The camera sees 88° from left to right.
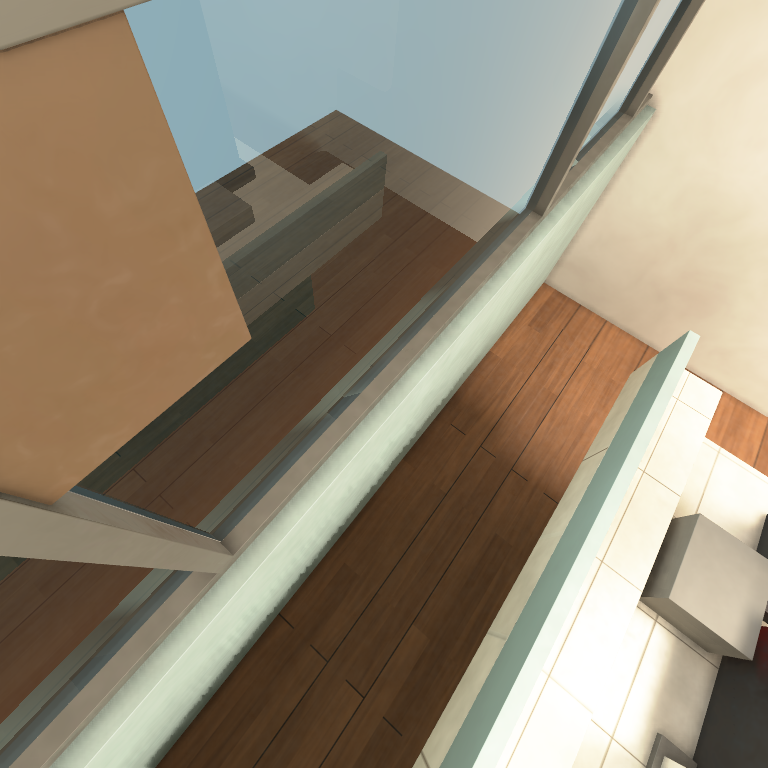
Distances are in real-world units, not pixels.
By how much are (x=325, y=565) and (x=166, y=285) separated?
200.7cm

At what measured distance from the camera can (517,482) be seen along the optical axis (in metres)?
2.307

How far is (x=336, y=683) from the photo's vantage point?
1807 millimetres

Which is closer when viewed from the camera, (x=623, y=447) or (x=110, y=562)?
(x=110, y=562)

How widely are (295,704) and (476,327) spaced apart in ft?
5.995

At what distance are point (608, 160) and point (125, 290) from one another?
2.049 meters

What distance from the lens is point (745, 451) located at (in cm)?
252.3

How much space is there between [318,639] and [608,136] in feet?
8.654

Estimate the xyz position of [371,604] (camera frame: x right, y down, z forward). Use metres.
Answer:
(-0.062, 1.101, 1.962)

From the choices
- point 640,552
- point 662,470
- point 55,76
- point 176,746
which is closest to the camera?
point 55,76

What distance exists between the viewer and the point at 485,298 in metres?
1.295

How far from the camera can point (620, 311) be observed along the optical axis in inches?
110.29

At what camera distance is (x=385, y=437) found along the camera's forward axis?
1.247 m

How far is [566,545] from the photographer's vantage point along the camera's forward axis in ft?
3.673

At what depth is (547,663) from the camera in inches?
41.05

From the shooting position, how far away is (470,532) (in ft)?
7.078

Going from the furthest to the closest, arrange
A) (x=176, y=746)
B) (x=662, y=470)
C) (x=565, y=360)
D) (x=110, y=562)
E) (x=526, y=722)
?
(x=565, y=360)
(x=176, y=746)
(x=662, y=470)
(x=526, y=722)
(x=110, y=562)

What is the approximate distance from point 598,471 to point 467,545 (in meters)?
1.062

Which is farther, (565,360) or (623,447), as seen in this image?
(565,360)

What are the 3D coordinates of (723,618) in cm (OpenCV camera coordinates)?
(95.0, 65.6, 110.0)

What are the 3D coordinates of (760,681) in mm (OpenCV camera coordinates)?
(1006, 795, 1050)

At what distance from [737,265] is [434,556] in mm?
2300

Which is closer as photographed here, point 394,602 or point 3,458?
point 3,458
